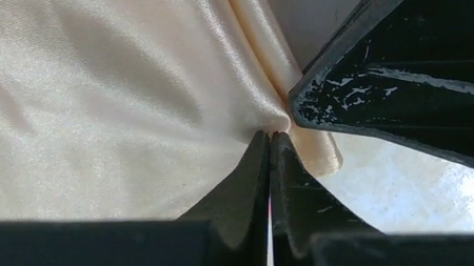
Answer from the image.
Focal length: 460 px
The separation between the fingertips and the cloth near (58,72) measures 6.9cm.
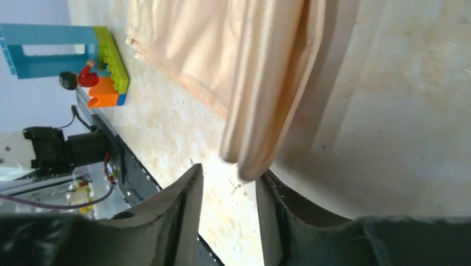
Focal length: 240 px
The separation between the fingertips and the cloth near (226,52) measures 7.7cm.
